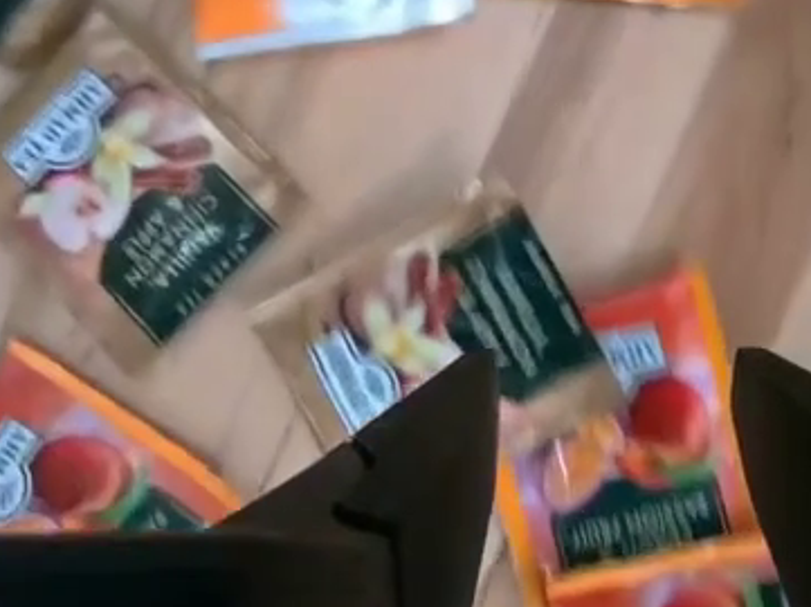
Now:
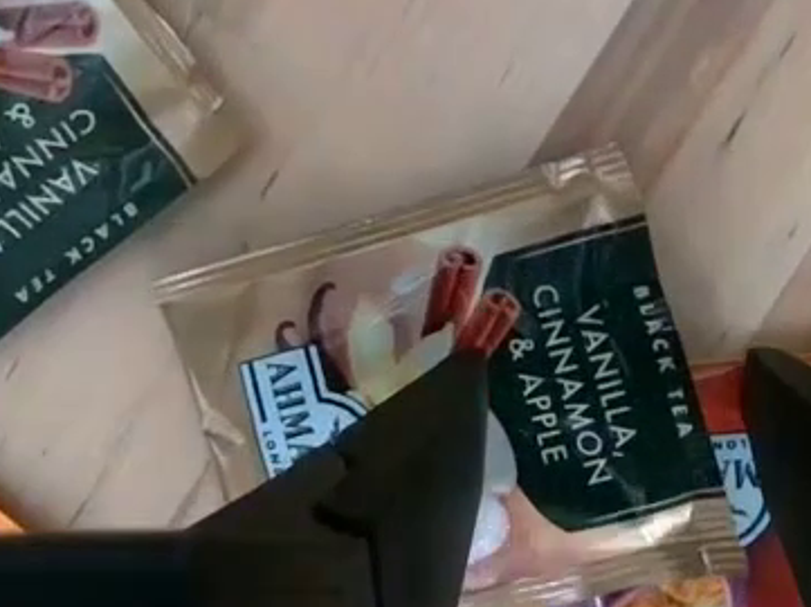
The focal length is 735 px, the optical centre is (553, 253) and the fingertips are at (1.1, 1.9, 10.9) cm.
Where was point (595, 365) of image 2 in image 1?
[514, 303]
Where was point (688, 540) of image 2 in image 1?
[590, 395]
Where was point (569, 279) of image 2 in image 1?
[487, 257]
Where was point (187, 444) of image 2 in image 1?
[282, 398]
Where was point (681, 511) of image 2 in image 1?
[583, 379]
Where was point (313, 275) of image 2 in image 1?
[338, 288]
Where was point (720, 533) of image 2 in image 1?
[609, 391]
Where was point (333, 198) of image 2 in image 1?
[351, 231]
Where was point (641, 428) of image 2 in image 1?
[550, 336]
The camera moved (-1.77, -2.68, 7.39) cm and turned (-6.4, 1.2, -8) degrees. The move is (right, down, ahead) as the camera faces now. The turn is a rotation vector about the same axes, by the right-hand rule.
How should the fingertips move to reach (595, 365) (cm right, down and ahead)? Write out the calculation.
Same point in image 1: (514, 303)
Lens distortion: small
Without the rotation = (514, 303) rotated by (6.4, -1.2, 8) degrees = (498, 214)
Shift in y = 214 - 365 = -151 px
Pixels from centre = 214 - 253 = -39 px
Depth = (focal length × move down - pixels from centre × move ahead) / shift = (735 × (-2.68) - (-39) × 7.39) / (-151) = (-1969.8 - (-288.21)) / (-151) = -1681.59 / (-151) = 11.1 cm
Right of the camera = (x - centre x) × depth / focal length = (595 - 553) × 11.1 / 735 = 0.6 cm
Down from the camera = (y - centre y) × depth / focal length = (365 - 253) × 11.1 / 735 = 1.7 cm
From the fingertips = (right, down, depth) - fingertips = (0.6, 1.7, 11.1) - (1.1, 1.9, 10.9) = (-0.5, -0.2, 0.2) cm
Between the fingers? yes
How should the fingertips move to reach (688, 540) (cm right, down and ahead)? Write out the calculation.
Same point in image 1: (590, 395)
Lens distortion: small
Without the rotation = (590, 395) rotated by (6.4, -1.2, 8) degrees = (560, 314)
Shift in y = 314 - 540 = -226 px
Pixels from centre = 314 - 253 = 61 px
Depth = (focal length × move down - pixels from centre × move ahead) / shift = (735 × (-2.68) - 61 × 7.39) / (-226) = (-1969.8 - 450.79) / (-226) = -2420.59 / (-226) = 10.7 cm
Right of the camera = (x - centre x) × depth / focal length = (688 - 553) × 10.7 / 735 = 2.0 cm
Down from the camera = (y - centre y) × depth / focal length = (540 - 253) × 10.7 / 735 = 4.2 cm
From the fingertips = (right, down, depth) - fingertips = (2.0, 4.2, 10.7) - (1.1, 1.9, 10.9) = (0.9, 2.3, -0.2) cm
Between the fingers? no
